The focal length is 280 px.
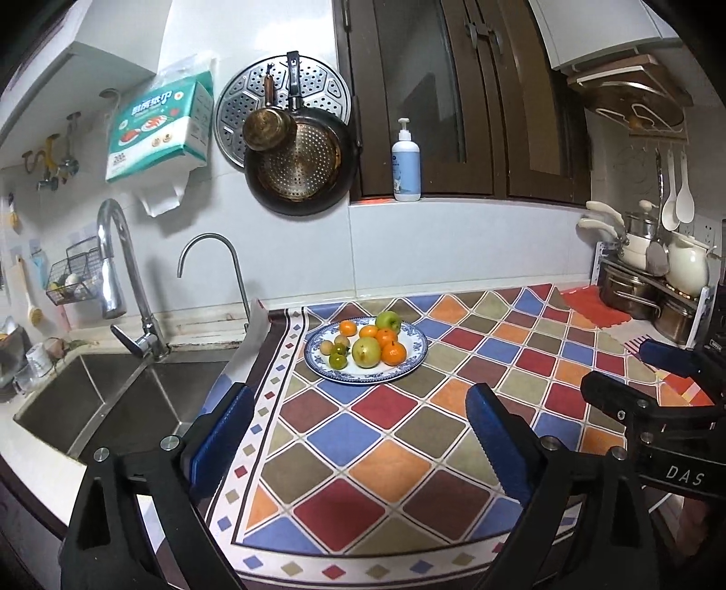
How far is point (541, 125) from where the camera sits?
535mm

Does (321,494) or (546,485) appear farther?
(321,494)

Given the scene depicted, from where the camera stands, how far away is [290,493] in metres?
0.245

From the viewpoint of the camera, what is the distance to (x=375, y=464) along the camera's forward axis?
0.278m

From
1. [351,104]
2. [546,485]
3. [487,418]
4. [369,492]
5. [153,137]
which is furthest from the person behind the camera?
[351,104]

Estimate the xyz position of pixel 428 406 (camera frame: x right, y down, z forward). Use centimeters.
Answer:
(9.4, 13.5, 35.8)

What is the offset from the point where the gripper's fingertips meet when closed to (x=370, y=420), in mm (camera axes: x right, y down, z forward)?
(15, 112, 214)

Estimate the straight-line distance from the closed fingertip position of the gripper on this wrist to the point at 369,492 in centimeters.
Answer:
19.3

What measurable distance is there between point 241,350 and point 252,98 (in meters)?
0.516

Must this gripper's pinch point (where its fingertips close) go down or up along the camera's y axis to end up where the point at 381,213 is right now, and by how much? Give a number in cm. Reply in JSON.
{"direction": "up", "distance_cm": 23.3}

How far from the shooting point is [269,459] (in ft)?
0.946

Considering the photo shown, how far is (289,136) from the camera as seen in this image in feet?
1.399

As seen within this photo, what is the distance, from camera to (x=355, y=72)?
18.78 inches

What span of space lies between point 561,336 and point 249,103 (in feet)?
2.663

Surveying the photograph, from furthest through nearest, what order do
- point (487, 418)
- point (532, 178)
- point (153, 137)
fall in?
point (532, 178) > point (153, 137) > point (487, 418)

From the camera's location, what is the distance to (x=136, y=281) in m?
0.472

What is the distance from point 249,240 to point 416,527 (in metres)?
0.584

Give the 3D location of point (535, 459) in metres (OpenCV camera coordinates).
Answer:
(0.051, 0.044, 0.060)

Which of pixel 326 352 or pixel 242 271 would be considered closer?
pixel 326 352

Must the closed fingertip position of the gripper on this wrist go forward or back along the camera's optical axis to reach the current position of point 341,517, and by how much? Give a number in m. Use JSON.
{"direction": "forward", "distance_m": 0.087}

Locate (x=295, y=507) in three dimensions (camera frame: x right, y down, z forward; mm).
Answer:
(-66, 204, 228)

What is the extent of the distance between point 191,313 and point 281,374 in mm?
348

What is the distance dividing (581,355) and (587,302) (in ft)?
0.999

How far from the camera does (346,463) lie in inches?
11.14

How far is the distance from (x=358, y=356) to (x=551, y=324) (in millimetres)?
442

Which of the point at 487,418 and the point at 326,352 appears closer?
the point at 487,418

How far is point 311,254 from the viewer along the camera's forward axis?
1.917 feet
